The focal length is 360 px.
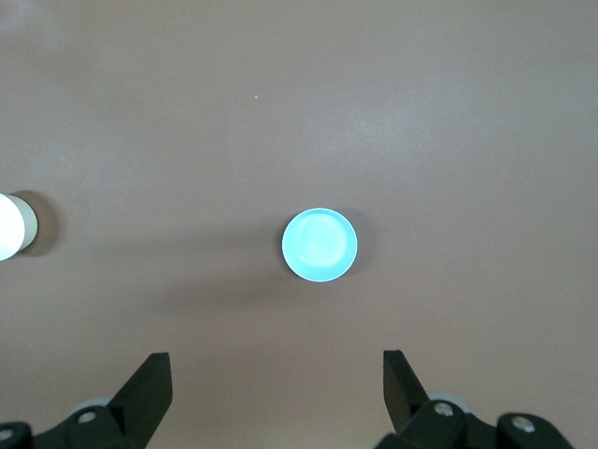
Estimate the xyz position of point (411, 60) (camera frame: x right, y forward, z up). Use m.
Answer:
(0.175, 0.572, 0.264)

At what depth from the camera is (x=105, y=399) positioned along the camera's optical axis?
2.254 ft

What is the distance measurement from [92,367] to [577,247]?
2.939 feet

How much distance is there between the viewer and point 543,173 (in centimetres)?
58.6

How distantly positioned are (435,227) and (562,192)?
0.696 ft

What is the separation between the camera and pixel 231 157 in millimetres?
611

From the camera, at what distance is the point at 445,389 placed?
0.648m

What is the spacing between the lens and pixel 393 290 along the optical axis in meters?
0.628

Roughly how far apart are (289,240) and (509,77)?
1.438 ft

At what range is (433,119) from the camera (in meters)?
0.584

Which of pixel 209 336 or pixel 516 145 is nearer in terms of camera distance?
pixel 516 145

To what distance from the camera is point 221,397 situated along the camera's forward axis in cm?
67.5

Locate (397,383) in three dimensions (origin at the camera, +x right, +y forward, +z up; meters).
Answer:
(0.033, 0.124, -0.054)

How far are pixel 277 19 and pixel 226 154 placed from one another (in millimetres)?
231

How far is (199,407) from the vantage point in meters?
0.681

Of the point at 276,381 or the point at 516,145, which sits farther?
the point at 276,381

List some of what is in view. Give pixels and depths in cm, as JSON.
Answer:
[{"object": "blue bowl", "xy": [320, 244], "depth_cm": 61.5}]

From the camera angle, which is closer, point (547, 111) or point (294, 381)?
point (547, 111)
